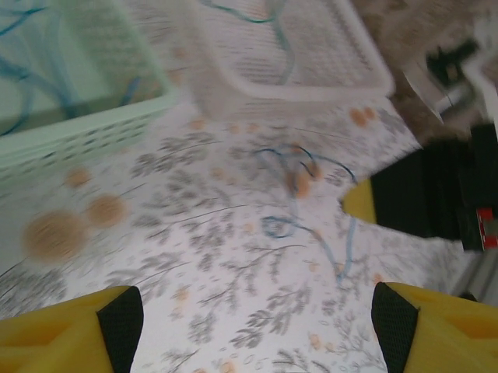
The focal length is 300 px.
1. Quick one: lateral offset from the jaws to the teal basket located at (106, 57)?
left by 141 millimeters
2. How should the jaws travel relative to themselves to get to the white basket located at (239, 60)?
left by 20 millimeters, up by 47 millimeters, forward by 385 millimeters
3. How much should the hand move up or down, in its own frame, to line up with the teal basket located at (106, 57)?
up by 58 millimeters
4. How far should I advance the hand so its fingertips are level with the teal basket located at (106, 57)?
241 millimeters
